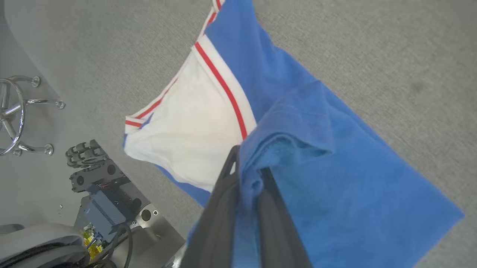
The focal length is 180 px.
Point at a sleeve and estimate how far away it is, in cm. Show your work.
Location: (186, 138)
Edge pixels: (158, 165), (236, 78)
Size in the image = √((236 - 158)² + (165 - 78)²) = 117 px
Physical size ≈ 11.7 cm
Distance from the camera = focal length · physical size / size in the image = 180 · 11.7 / 117 = 18.0 cm
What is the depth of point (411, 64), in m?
0.147
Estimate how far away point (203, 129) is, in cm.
17.9
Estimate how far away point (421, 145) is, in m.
0.143
